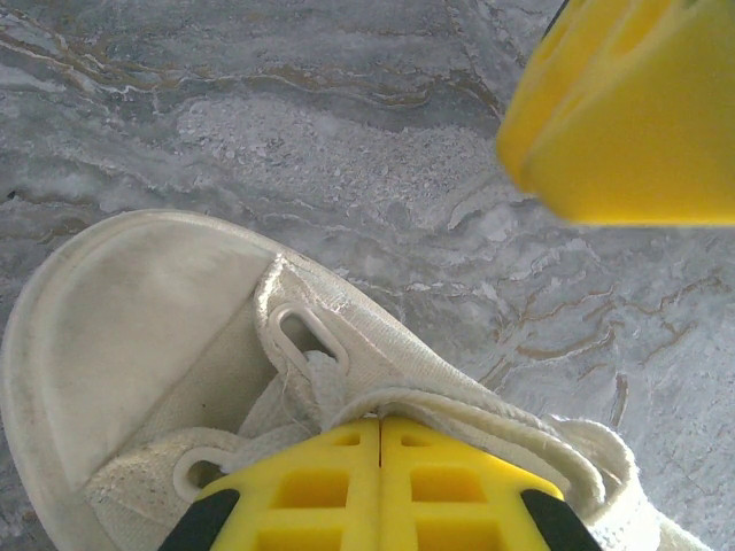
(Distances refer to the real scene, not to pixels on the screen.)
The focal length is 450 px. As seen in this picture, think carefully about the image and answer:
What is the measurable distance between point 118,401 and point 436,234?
141 millimetres

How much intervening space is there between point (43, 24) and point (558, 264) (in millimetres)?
252

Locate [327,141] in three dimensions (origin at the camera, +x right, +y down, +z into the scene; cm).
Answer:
(-2.1, -6.2, 20.6)

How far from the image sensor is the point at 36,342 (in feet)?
0.325

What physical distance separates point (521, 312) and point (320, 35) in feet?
0.572

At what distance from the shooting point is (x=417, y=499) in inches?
2.79

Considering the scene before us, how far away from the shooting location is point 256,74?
0.212m

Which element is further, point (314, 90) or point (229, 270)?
point (314, 90)

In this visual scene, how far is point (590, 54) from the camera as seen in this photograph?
9.2 centimetres

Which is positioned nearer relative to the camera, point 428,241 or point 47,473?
point 47,473

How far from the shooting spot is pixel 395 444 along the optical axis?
0.254ft

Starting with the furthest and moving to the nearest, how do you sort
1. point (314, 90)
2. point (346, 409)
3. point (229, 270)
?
1. point (314, 90)
2. point (229, 270)
3. point (346, 409)

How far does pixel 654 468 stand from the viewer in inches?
7.14

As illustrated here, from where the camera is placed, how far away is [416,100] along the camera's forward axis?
9.19 inches

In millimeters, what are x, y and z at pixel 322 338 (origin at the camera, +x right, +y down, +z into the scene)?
(-12, 15, 111)

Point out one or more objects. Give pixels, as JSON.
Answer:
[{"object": "lace", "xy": [325, 386]}]

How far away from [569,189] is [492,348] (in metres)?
0.118

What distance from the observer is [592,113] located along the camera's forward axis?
0.213ft
